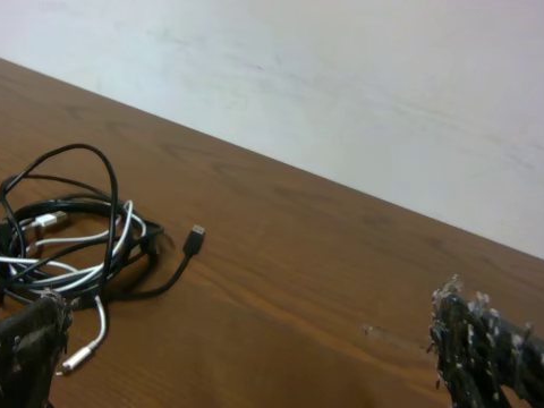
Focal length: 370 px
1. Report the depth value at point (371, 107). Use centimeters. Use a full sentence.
The depth of point (371, 107) is 56.8 cm.
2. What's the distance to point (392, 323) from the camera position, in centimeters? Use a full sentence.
From the lens, point (392, 323) is about 37.1 cm away.
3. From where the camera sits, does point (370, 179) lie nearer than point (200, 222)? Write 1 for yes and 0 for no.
0
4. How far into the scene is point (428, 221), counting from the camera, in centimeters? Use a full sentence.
Along the camera's viewing axis, point (428, 221) is 59.1 cm out.
